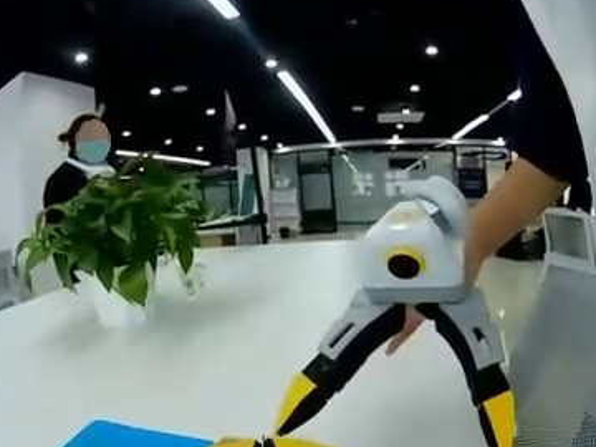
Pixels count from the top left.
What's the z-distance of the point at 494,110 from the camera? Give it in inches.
202.4 inches
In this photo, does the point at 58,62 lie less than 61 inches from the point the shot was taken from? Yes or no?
no
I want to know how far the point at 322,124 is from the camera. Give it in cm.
558.8 centimetres
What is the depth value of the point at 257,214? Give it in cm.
207.7 centimetres
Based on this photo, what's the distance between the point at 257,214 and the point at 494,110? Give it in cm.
515.9 centimetres
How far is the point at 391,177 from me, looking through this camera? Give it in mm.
5543 millimetres
